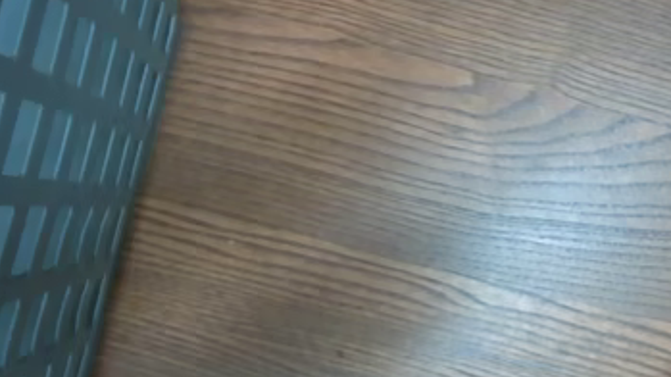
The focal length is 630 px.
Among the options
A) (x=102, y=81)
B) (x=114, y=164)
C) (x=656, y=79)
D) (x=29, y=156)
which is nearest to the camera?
(x=29, y=156)

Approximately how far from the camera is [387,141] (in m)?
0.384

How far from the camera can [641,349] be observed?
358 millimetres

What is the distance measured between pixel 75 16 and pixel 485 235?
239mm

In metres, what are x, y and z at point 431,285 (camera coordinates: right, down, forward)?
(0.059, 0.059, 0.375)

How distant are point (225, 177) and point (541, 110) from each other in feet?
0.646

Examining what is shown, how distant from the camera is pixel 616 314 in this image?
1.186 ft

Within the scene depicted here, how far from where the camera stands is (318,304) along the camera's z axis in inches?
15.06

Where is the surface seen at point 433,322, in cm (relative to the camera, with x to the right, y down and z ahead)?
(6.0, 8.1, 37.4)

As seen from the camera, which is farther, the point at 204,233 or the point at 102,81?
the point at 204,233

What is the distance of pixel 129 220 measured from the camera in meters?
0.394

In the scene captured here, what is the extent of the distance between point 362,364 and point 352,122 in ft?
0.483

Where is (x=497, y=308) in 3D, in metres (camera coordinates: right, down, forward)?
(0.099, 0.073, 0.370)

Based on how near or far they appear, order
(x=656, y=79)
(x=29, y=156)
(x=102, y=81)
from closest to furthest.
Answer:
1. (x=29, y=156)
2. (x=102, y=81)
3. (x=656, y=79)

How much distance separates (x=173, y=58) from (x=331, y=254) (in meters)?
0.150

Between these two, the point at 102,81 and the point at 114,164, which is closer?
the point at 102,81

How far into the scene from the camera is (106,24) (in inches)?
11.42

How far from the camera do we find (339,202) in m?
0.385

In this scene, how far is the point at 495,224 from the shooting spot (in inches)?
14.69

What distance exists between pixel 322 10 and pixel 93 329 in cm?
22.8

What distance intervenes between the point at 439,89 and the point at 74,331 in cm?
24.1

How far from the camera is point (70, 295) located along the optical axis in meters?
0.327

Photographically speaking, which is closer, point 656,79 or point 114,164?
point 114,164
